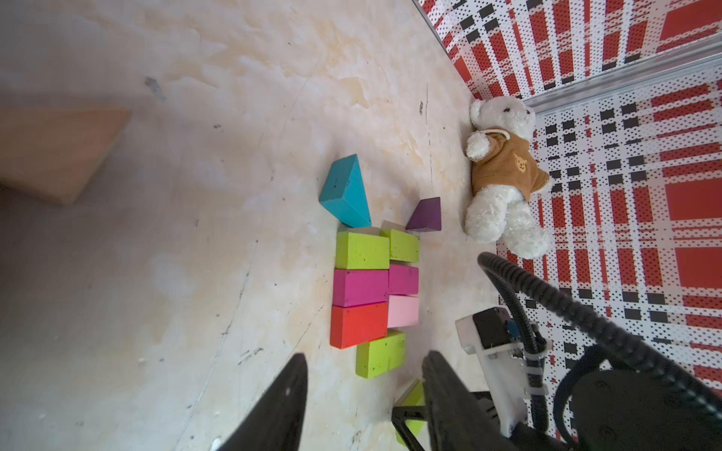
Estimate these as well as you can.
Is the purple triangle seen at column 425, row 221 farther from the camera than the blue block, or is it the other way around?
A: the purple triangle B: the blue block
A: the purple triangle
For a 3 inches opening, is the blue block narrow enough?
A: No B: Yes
B: Yes
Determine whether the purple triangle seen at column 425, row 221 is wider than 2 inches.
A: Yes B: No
B: No
